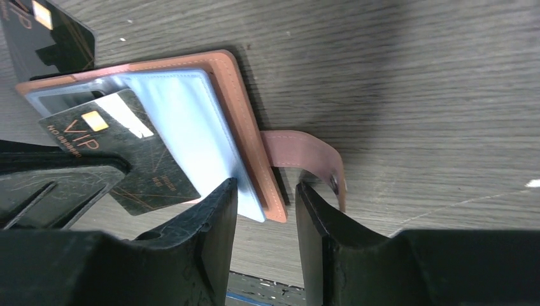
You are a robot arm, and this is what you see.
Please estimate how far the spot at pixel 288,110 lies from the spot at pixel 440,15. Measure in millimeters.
About 62 millimeters apart.
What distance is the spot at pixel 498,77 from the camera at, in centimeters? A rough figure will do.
Roughly 8 centimeters from the viewpoint.
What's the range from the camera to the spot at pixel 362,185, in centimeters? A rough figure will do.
Its depth is about 13 centimeters.
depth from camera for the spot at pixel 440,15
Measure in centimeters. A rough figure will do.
The spot at pixel 440,15 sits about 8 centimeters away.
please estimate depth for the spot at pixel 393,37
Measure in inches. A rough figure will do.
Estimated at 3 inches.
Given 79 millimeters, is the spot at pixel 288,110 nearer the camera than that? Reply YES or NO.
NO
